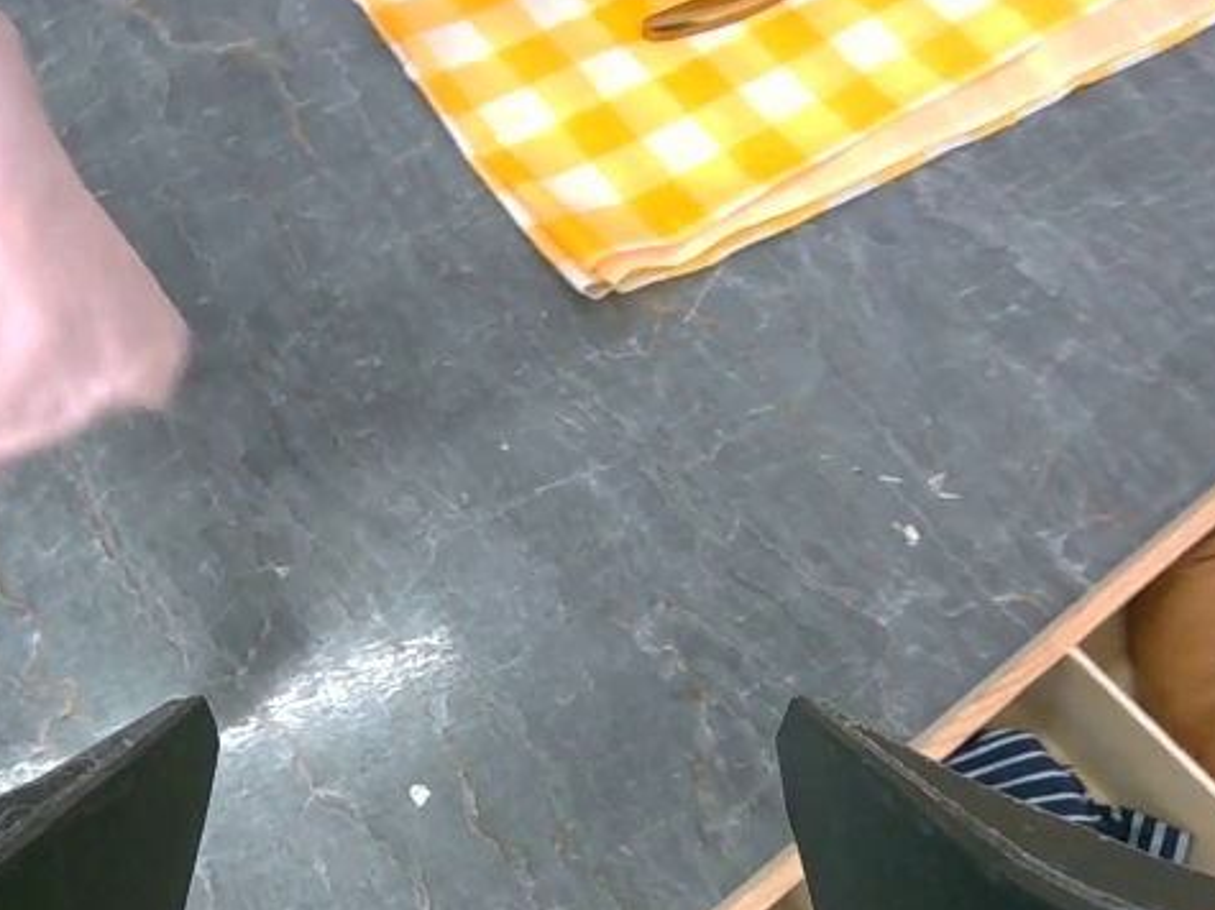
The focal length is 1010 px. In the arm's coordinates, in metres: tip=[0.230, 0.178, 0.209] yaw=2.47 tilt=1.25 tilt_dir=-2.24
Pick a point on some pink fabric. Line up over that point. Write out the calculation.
Pink fabric: at (34, 331)
Where the gripper would land: (502, 883)
Gap right in the image ≈ -0.115 m
Gap up in the image ≈ 0.117 m
Image right, in the arm's axes = (cos(yaw), sin(yaw)) = (cos(2.47), sin(2.47)) = (-0.783, 0.622)
Image up, in the arm's axes = (-sin(yaw), cos(yaw)) = (-0.622, -0.783)
Move = gap right · image right + gap up · image up = -0.115 · (-0.783, 0.622) + 0.117 · (-0.622, -0.783) = (0.017, -0.163) m
Target = tip + move = (0.230, 0.178) + (0.017, -0.163) = (0.247, 0.015) m
Distance to move = √(0.017² + (-0.163)²) = 0.164 m
Lined up before moving (within 0.02 m)? 0.164 ≥ 0.02, so no
